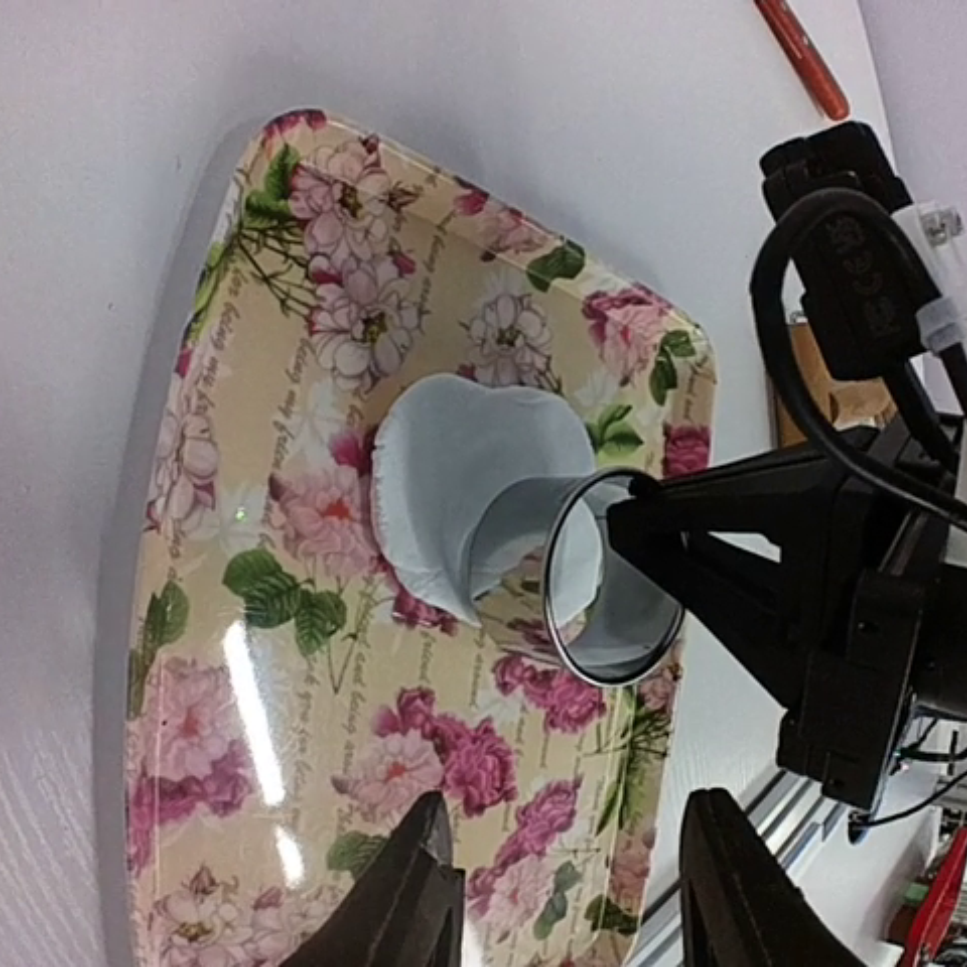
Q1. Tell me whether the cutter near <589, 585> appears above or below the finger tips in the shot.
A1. above

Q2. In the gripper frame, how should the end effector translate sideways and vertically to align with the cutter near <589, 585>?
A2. right by 1 millimeter / down by 29 millimeters

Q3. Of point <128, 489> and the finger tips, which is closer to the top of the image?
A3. point <128, 489>

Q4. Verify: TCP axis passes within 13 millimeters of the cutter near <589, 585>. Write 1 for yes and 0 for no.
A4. 0

